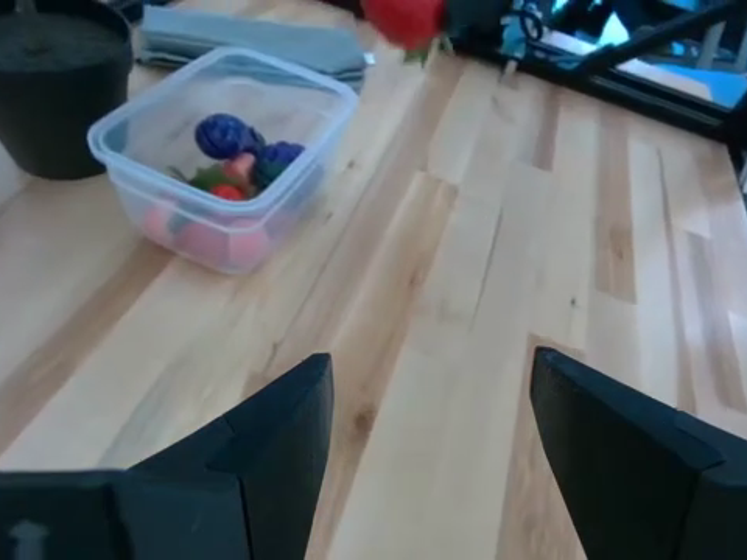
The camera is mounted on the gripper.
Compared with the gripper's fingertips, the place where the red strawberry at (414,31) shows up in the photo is higher.
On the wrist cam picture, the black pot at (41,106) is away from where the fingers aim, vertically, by 0.05 m up.
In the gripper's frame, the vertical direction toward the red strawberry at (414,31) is up.
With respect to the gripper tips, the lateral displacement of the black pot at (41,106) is 0.24 m left.
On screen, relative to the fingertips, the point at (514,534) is lower.
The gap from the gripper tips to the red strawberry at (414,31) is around 0.13 m.
